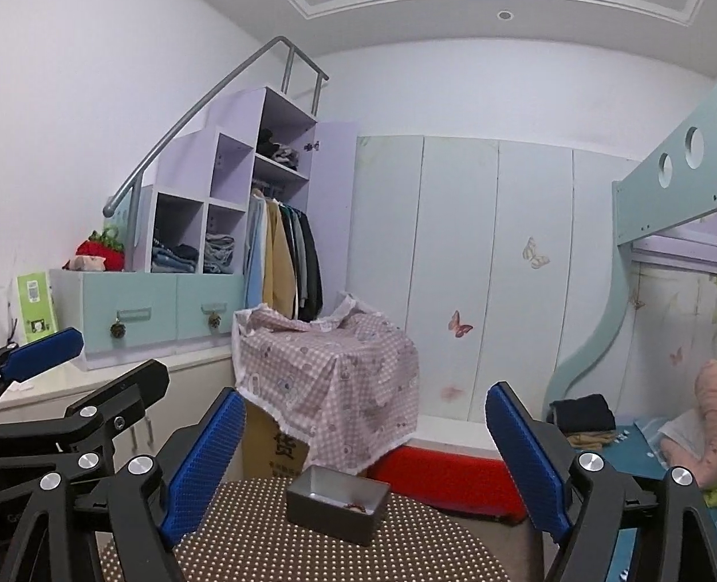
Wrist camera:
1. Find the distance between pixel (524, 553) and the camera.
A: 4 feet B: 2 feet
A
2. Estimate the distance from the camera to pixel (630, 339).
A: 3 feet B: 2 feet C: 5 feet
C
3. How far into the scene is pixel (538, 380), counting from the camera?
A: 2 feet B: 4 feet C: 3 feet D: 5 feet
D
4. Estimate depth: pixel (566, 105).
A: 3 feet B: 8 feet C: 5 feet D: 14 feet
C
5. Find the depth of pixel (369, 394).
A: 2 feet B: 18 feet C: 9 feet D: 4 feet
D
6. Estimate depth: pixel (482, 311).
A: 6 feet B: 10 feet
A
7. Compute the depth of pixel (196, 70) in camera coordinates.
A: 7 feet B: 10 feet C: 5 feet
C
